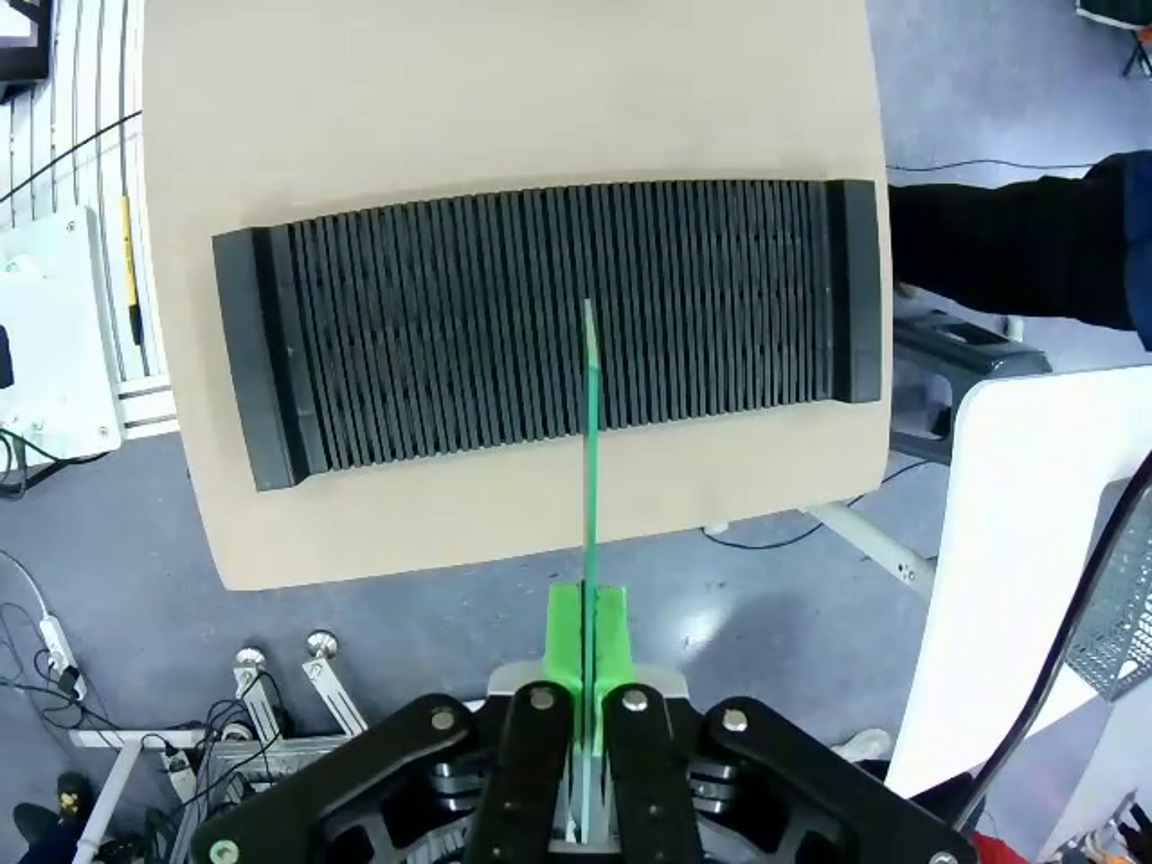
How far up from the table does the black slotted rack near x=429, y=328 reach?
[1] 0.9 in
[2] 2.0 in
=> 2
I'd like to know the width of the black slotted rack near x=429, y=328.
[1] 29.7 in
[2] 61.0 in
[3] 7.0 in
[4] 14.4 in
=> 3
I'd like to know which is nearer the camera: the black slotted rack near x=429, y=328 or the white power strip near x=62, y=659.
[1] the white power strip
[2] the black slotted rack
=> 2
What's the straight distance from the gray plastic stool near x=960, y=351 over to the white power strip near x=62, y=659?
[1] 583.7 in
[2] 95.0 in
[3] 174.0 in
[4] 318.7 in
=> 2
